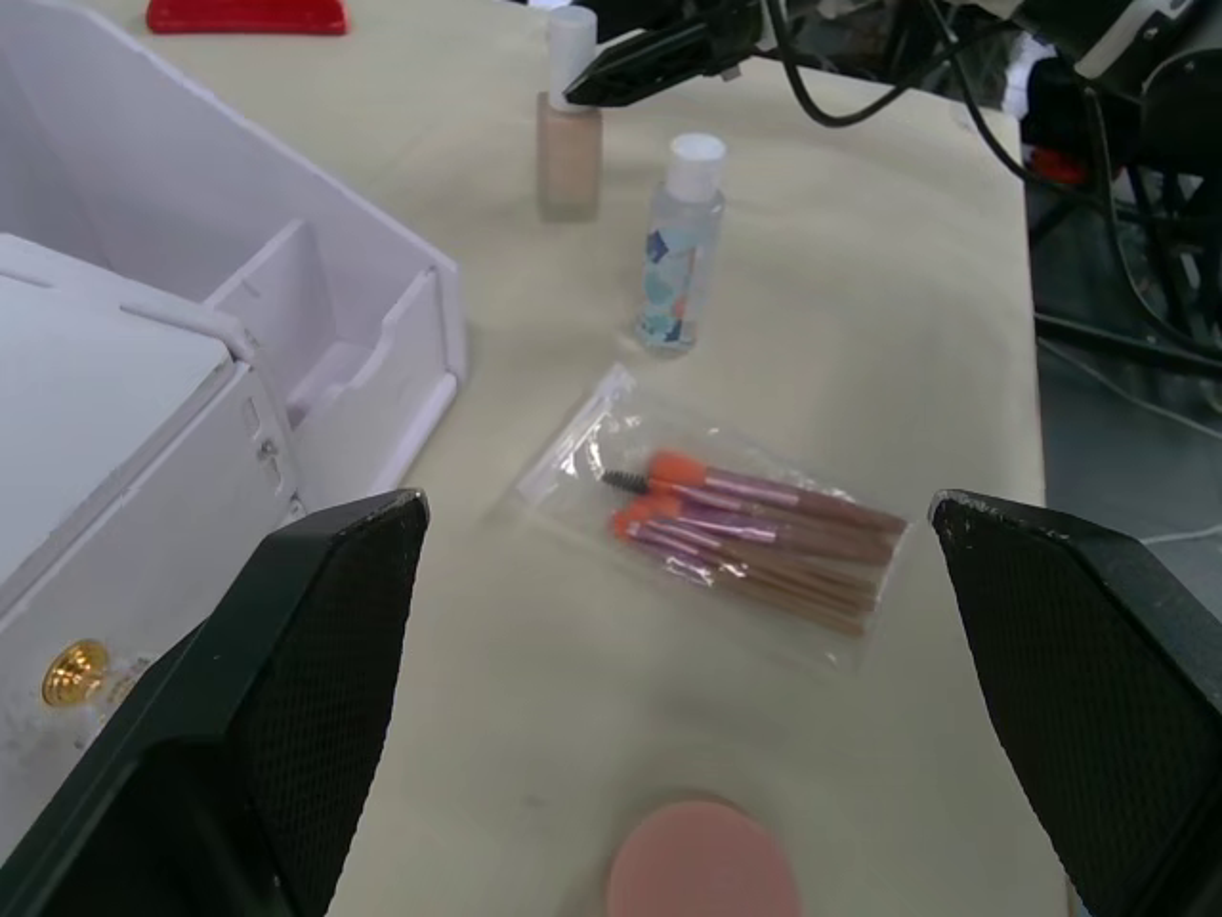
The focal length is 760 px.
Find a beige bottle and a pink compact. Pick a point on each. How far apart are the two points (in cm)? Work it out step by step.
Beige bottle: at (569, 128), depth: about 39.5 cm
Pink compact: at (697, 858), depth: about 22.0 cm
Offset across the image: about 29.4 cm
Depth offset = 39.5 - 22.0 = 17.5 cm
Straight-line distance = sqrt(offset across the image^2 + depth offset^2) = sqrt(29.4^2 + 17.5^2) = 34.2 cm
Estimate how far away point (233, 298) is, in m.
0.27
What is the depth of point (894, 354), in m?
0.40
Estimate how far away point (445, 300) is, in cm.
30.9
